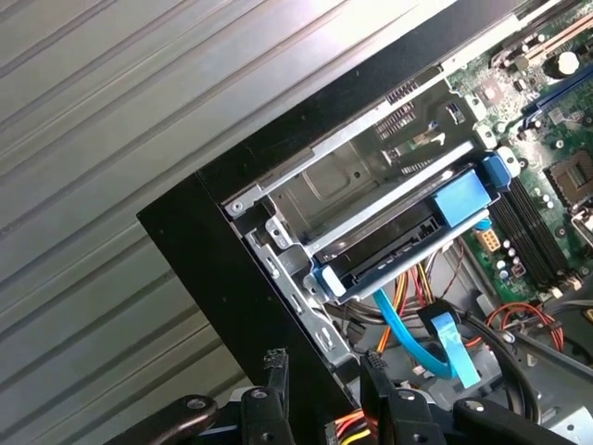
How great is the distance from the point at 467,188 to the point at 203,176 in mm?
136

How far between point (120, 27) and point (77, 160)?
12.7 cm

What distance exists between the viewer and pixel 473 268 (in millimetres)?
350

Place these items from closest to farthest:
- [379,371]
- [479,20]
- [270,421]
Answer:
[270,421] < [379,371] < [479,20]

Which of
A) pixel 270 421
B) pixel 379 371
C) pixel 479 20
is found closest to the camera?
pixel 270 421

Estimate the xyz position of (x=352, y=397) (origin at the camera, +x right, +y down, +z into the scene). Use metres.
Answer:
(0.028, 0.086, 0.185)

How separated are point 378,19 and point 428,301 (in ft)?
0.851

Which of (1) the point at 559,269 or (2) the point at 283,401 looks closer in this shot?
(2) the point at 283,401

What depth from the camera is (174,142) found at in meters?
0.338

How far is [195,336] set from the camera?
351 millimetres

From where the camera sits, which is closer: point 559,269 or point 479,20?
point 479,20

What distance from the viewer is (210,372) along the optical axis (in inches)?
13.92

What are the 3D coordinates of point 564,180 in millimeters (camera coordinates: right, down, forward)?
(249, -44, 337)

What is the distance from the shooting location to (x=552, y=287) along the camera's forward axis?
12.88 inches

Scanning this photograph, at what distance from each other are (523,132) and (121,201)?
0.375 metres

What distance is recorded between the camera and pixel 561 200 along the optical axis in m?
0.340

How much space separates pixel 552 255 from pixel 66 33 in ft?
1.600

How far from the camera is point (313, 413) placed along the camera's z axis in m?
0.179

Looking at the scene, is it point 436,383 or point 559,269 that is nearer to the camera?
point 436,383

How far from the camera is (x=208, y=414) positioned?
0.095 metres

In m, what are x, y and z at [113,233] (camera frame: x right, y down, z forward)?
(-0.171, 0.006, 0.340)

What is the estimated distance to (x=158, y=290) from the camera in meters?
0.346

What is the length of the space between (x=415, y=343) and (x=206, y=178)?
0.514 ft
